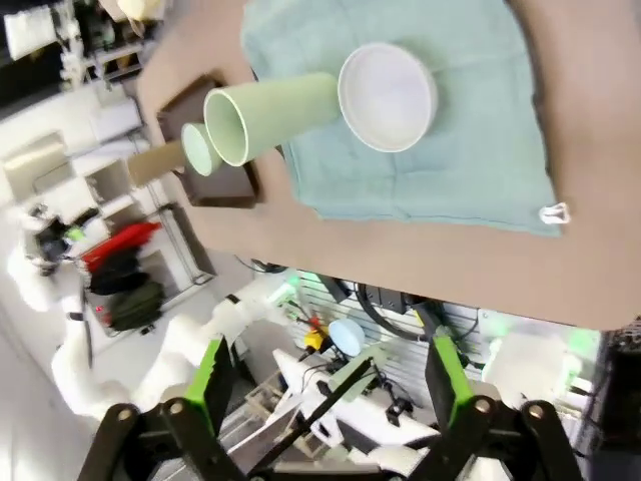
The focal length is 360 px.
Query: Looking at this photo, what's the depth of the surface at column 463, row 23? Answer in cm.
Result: 28.5 centimeters.
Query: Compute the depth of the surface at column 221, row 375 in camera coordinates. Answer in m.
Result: 0.123 meters.
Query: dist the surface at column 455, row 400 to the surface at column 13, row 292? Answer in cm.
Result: 455.4 centimeters.
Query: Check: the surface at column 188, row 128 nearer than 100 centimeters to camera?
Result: Yes.
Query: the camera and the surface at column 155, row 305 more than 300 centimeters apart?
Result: Yes.
